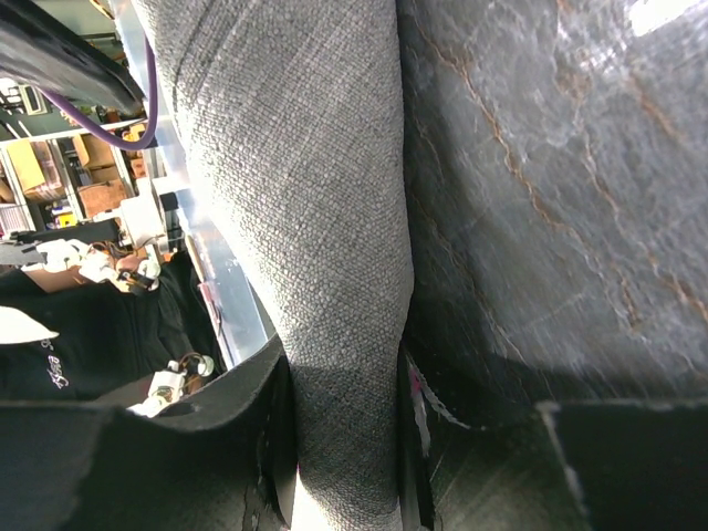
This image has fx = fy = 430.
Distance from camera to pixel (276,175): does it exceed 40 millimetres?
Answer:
Yes
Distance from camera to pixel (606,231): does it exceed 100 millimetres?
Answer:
No
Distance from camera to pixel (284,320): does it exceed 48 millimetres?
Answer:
Yes
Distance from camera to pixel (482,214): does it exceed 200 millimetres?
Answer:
No
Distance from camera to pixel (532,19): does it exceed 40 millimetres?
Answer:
Yes
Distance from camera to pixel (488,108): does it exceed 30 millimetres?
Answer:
Yes
